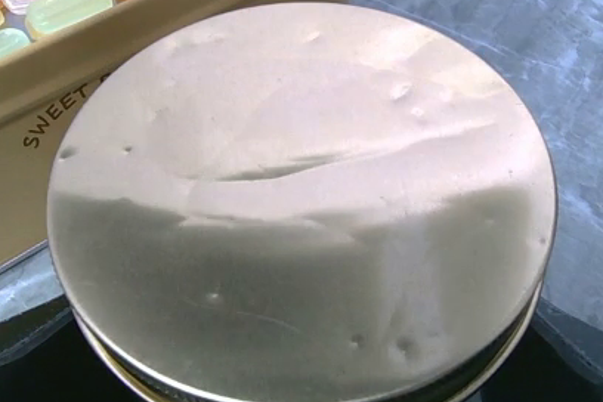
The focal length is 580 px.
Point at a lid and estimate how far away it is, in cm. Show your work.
Position in the image: (302, 201)
Endpoints: (49, 205), (554, 214)
Apparent size = sqrt((554 - 49)**2 + (214 - 205)**2) = 505 px
Actual size ~ 7.7 cm
Depth = focal length * actual size / apparent size = 580 * 7.7 / 505 = 8.8 cm
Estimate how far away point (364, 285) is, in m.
0.080
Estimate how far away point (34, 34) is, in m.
0.194
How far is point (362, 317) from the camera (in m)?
0.077
